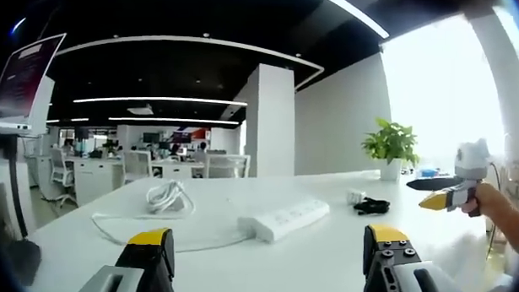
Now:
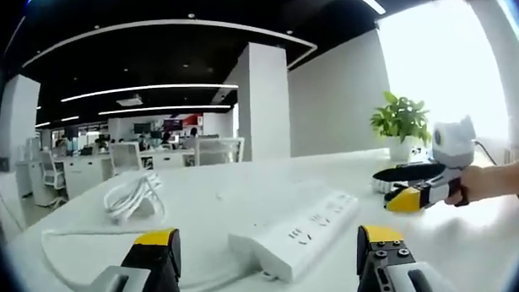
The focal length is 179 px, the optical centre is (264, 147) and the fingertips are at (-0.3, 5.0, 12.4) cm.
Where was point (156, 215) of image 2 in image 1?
[185, 209]
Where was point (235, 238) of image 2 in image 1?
[242, 219]
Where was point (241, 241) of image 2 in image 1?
[246, 219]
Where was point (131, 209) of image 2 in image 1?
[168, 203]
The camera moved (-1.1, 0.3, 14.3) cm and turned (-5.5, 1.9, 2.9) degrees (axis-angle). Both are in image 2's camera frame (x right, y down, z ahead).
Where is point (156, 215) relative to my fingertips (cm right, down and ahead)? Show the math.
Match in image 1: (185, 209)
Lens distortion: too large to triangulate
Estimated depth ≈ 25.6 cm
Right of the camera ≈ -19.0 cm
Down from the camera ≈ 11.9 cm
From the fingertips = (right, down, depth) - fingertips = (-19.0, 11.9, 25.6) - (-0.3, 5.0, 12.4) = (-18.7, 6.9, 13.2) cm
If I closed now, would that point be between the fingertips? no
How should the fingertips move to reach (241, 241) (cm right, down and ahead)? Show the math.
Match in image 1: (246, 219)
Lens distortion: too large to triangulate
Estimated depth ≈ 17.2 cm
Right of the camera ≈ -2.5 cm
Down from the camera ≈ 10.1 cm
From the fingertips = (right, down, depth) - fingertips = (-2.5, 10.1, 17.2) - (-0.3, 5.0, 12.4) = (-2.2, 5.1, 4.8) cm
If I closed now, would that point be between the fingertips? no
